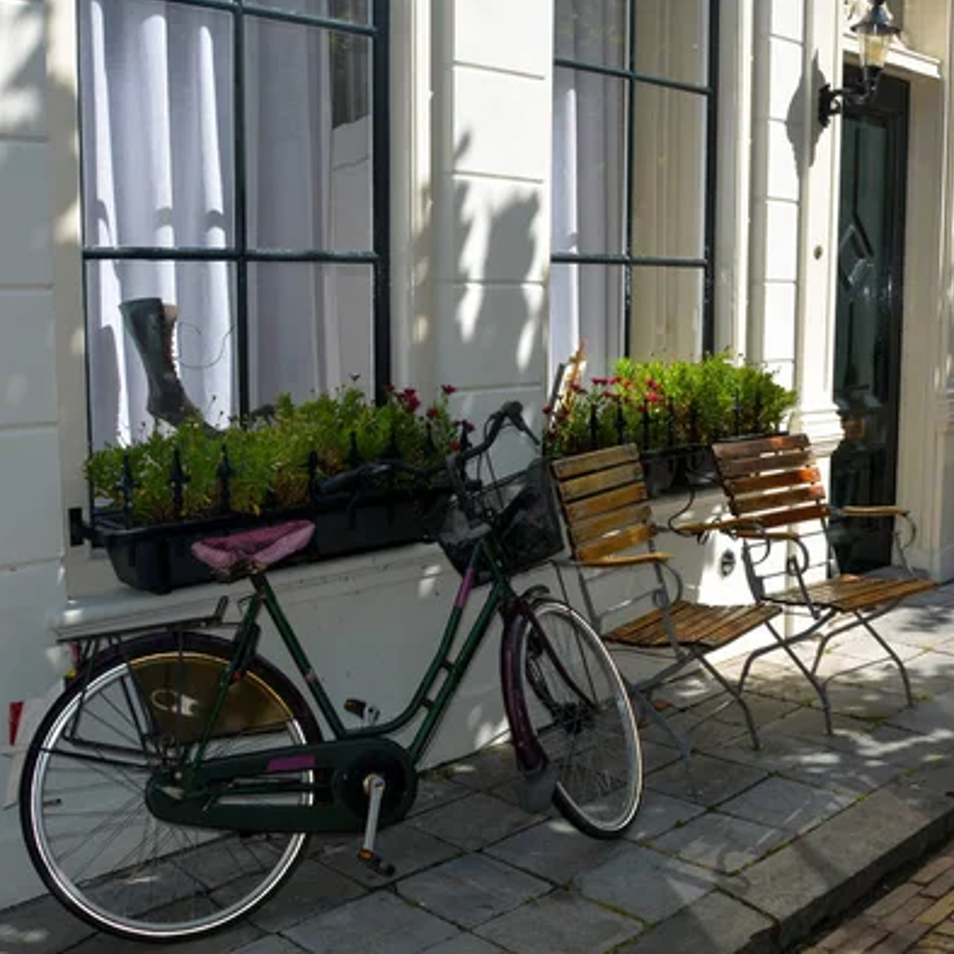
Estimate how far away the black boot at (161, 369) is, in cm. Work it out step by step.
Endpoints: (146, 297), (176, 426)
Actual size ≈ 38.9 cm
Size in pixels = sqrt((176 - 146)^2 + (426 - 297)^2) = 132 px
Focal length ≈ 1410 px
Distance = focal length * actual size / size in pixels = 1410 * 38.9 / 132 = 415.5 cm
